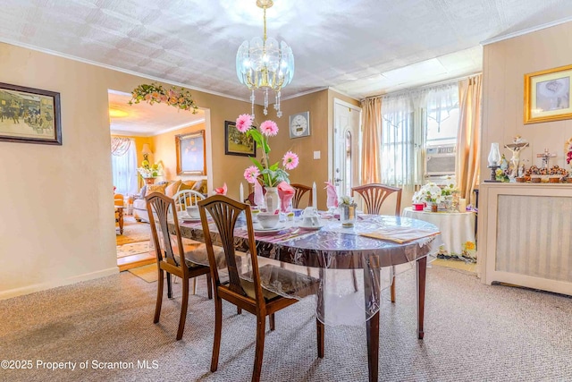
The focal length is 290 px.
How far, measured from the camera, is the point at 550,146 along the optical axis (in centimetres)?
239

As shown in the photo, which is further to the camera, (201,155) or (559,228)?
(201,155)

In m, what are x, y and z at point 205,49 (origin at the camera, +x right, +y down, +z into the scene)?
(-0.76, -1.32, 2.67)

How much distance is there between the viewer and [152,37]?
7.93ft

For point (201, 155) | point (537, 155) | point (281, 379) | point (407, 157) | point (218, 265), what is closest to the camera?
point (281, 379)

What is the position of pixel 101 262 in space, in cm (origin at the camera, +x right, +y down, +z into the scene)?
(-193, 75, 299)

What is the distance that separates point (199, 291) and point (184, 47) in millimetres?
2228

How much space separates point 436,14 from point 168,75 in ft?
9.05

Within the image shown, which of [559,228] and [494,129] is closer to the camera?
[559,228]

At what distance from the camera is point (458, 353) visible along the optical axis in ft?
5.21

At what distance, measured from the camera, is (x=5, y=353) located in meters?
1.67

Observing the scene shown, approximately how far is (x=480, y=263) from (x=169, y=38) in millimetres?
3460

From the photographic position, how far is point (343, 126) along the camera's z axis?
4.26 metres

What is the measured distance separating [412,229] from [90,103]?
317 centimetres

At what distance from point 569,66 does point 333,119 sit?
7.78 ft

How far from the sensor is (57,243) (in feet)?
8.91

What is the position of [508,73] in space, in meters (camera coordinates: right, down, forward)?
(1.99, -1.05, 2.55)

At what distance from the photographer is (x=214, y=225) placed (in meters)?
1.79

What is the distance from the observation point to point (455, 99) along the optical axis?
12.5ft

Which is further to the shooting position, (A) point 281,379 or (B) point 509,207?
(B) point 509,207

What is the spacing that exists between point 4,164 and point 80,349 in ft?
6.02

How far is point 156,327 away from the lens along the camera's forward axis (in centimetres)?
193

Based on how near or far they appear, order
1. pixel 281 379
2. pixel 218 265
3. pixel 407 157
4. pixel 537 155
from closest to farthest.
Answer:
pixel 281 379
pixel 218 265
pixel 537 155
pixel 407 157
